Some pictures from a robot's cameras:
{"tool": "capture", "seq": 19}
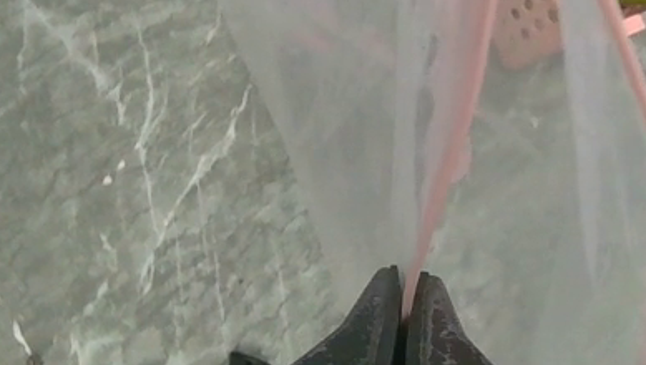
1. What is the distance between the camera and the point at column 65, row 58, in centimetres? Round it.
40 centimetres.
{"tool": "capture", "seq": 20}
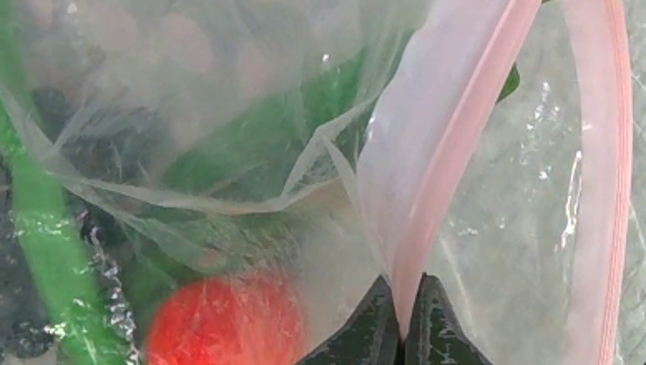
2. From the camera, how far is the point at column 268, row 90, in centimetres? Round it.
36 centimetres.
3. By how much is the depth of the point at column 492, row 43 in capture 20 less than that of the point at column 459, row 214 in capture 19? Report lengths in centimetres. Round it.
32 centimetres.
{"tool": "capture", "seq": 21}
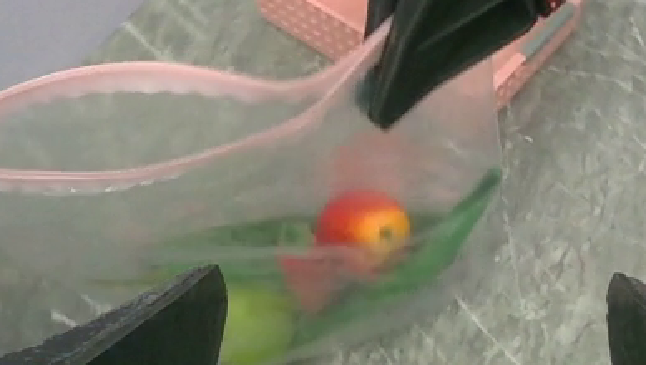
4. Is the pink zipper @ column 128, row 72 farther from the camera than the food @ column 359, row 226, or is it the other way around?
The food.
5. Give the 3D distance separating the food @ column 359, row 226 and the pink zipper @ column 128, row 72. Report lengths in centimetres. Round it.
16 centimetres.
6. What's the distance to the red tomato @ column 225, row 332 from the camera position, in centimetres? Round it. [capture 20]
27 centimetres.
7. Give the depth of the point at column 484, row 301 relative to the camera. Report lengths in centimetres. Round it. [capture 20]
39 centimetres.
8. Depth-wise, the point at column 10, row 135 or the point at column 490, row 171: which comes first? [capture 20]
The point at column 10, row 135.
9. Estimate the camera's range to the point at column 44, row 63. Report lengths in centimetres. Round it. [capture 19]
39 centimetres.
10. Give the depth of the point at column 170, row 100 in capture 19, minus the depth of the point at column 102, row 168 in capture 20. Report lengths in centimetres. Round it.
8 centimetres.
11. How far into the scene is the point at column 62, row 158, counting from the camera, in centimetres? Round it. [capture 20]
33 centimetres.
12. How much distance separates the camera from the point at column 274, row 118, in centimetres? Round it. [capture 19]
43 centimetres.
